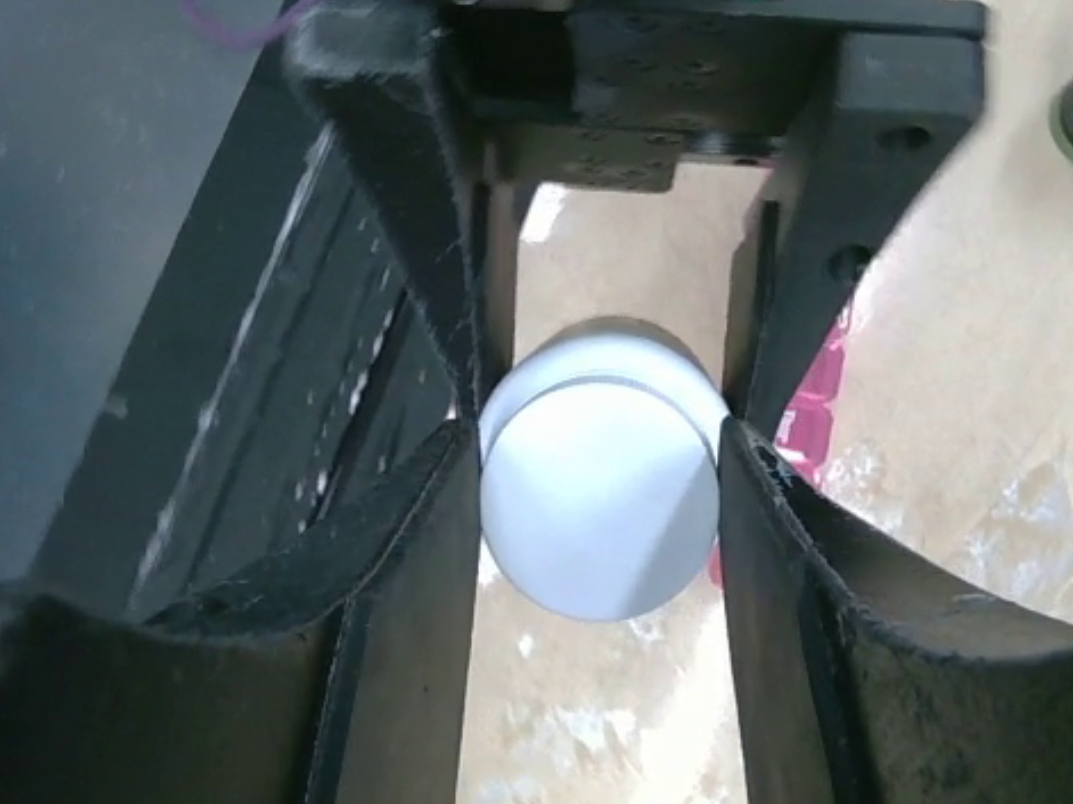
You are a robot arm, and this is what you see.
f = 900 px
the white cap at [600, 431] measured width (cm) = 3.0
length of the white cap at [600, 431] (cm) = 5.0
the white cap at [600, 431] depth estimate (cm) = 14.6
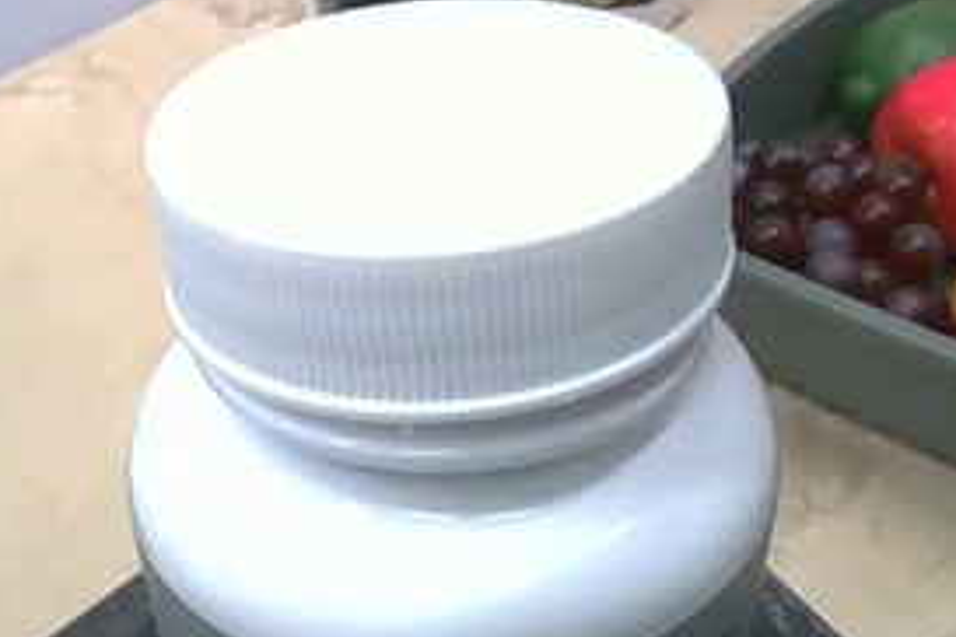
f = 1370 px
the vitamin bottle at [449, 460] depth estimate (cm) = 8.3
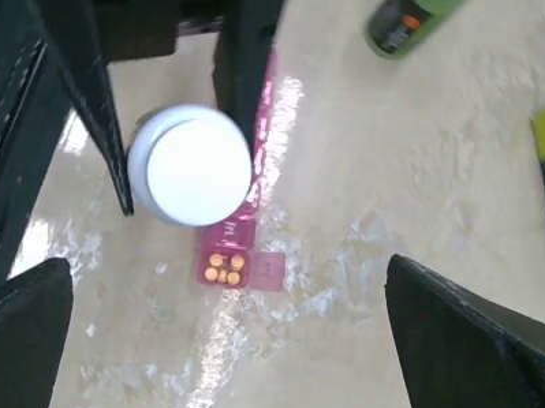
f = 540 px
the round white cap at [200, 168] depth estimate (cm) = 19.4
